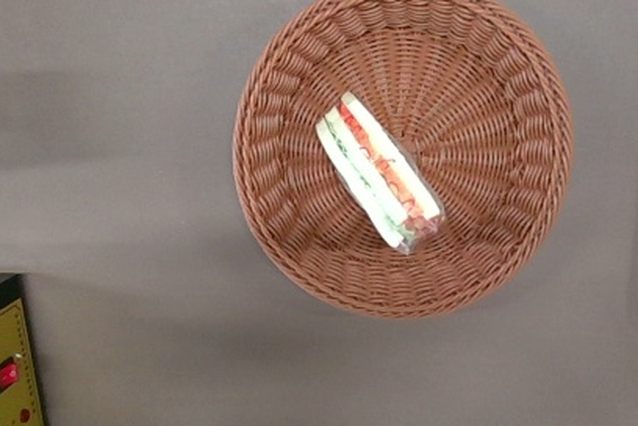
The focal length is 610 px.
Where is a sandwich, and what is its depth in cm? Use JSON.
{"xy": [382, 173], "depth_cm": 48.9}
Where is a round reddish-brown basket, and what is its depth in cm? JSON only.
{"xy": [507, 83], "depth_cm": 54.0}
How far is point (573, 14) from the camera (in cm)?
54.0
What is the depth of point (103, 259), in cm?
61.2
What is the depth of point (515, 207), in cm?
56.4
